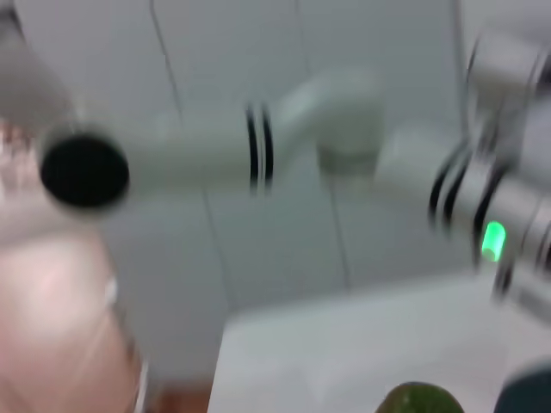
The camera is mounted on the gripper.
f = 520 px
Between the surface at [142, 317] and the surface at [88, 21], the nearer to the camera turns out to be the surface at [88, 21].
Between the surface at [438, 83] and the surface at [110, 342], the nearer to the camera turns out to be the surface at [438, 83].
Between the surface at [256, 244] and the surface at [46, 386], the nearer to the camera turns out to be the surface at [256, 244].
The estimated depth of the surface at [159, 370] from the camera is 1.74 m.
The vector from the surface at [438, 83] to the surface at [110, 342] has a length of 1.80 m.
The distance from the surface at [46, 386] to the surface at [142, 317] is 0.76 m.
